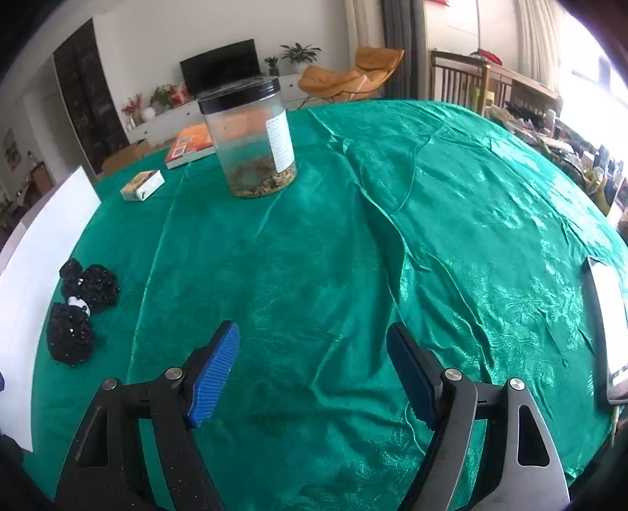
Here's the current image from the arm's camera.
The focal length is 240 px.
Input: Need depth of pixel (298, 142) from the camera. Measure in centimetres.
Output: 33
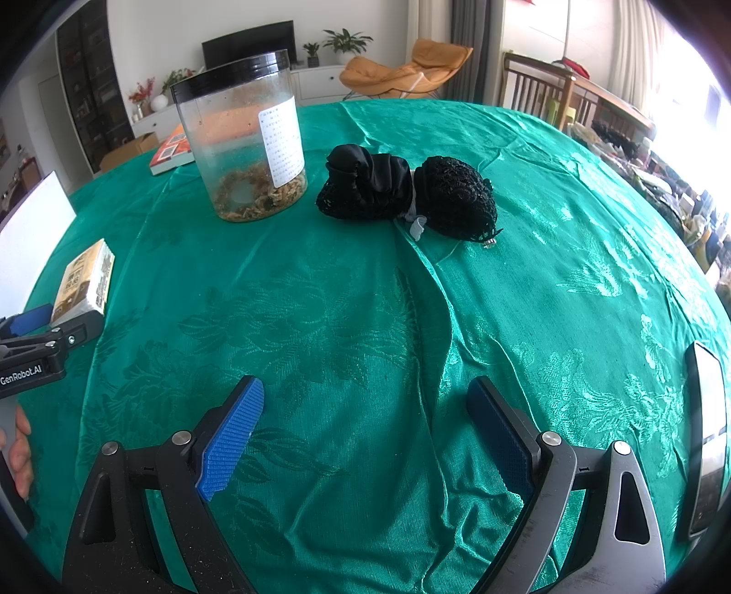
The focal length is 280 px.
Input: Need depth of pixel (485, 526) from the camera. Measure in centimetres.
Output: 7
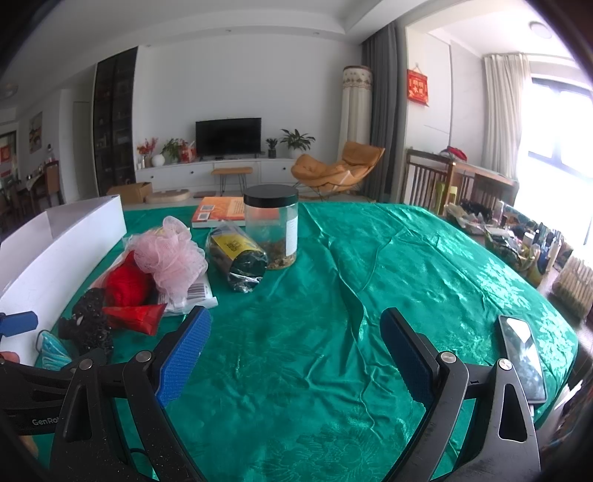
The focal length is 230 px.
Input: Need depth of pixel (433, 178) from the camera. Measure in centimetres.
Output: 184
